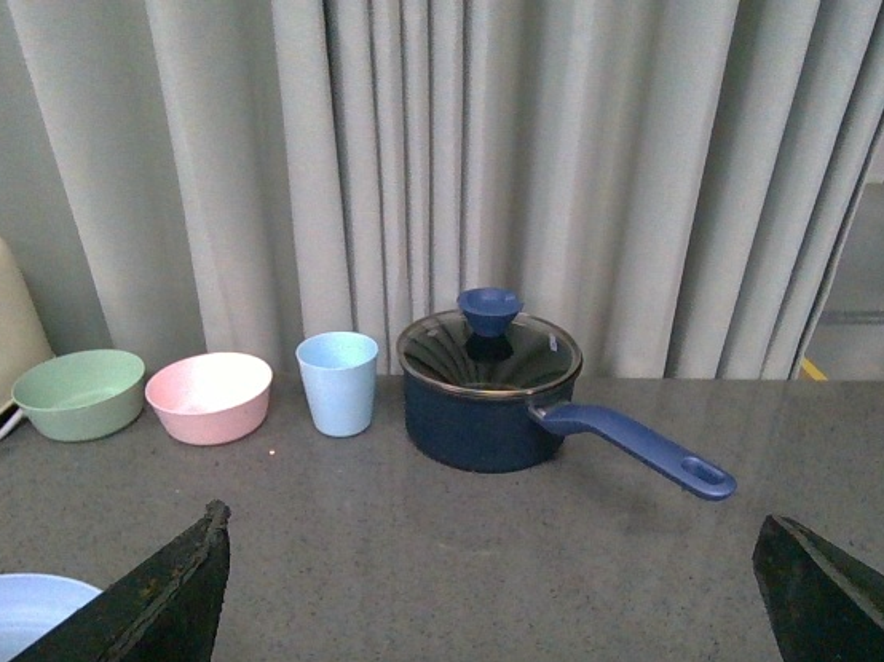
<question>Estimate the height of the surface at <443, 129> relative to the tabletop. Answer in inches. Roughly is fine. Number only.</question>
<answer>11</answer>
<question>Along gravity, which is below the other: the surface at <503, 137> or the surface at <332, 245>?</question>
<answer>surface at <332, 245></answer>
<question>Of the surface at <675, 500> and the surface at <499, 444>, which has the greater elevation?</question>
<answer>surface at <499, 444></answer>
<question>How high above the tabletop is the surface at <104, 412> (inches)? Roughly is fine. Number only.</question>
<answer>1</answer>
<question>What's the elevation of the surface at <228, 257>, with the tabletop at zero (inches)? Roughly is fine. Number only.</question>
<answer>6</answer>
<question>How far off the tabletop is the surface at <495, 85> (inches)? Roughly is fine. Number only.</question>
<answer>12</answer>
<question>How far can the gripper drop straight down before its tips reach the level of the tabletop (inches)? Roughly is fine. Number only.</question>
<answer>11</answer>
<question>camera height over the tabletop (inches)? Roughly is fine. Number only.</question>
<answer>13</answer>
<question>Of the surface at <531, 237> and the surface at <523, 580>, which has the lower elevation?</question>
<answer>surface at <523, 580></answer>
